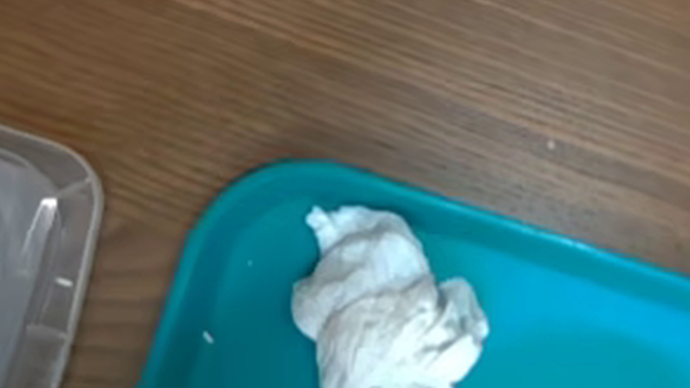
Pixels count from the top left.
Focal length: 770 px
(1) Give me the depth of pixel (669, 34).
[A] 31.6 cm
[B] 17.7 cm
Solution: A
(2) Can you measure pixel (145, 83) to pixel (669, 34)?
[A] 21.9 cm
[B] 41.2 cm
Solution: A
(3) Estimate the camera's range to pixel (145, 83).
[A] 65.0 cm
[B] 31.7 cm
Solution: B
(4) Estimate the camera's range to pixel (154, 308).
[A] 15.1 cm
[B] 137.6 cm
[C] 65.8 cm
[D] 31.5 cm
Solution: D
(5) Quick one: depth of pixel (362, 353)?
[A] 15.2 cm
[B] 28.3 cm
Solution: B
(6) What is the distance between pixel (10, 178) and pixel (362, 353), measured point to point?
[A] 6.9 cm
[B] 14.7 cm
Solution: B
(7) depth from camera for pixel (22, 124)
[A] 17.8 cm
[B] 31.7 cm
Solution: B
